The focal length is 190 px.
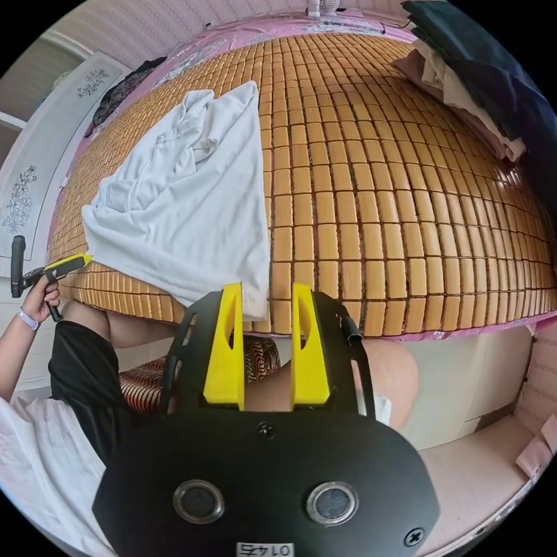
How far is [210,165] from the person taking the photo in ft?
0.821

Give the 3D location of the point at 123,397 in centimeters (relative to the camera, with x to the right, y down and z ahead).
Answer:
(-33.0, 25.5, 26.7)

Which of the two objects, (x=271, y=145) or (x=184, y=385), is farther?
(x=271, y=145)

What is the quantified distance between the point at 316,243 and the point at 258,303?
0.315 ft

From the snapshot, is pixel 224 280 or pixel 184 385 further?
pixel 224 280

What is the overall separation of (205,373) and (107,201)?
531 mm

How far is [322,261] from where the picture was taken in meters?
0.208

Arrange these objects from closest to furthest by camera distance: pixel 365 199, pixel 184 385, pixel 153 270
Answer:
pixel 184 385 < pixel 365 199 < pixel 153 270

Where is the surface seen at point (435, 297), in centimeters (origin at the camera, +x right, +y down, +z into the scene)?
(18.4, 2.0, 17.4)

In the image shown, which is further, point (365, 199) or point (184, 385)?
point (365, 199)

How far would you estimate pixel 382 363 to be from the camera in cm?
16.7

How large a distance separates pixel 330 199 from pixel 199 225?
0.583 feet

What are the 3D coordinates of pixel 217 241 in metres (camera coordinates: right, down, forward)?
(-0.080, -0.049, 0.235)

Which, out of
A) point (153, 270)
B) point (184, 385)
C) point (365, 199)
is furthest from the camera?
point (153, 270)

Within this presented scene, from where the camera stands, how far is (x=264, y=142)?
0.237m

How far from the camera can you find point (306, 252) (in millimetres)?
212

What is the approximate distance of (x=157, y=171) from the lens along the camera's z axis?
0.284 metres

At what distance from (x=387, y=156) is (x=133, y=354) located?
1474 mm

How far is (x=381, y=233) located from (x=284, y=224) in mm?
116

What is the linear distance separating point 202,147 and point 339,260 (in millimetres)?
291

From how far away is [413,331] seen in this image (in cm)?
18.5

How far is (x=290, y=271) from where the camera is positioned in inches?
8.42

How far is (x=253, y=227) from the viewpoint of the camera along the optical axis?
22.4cm
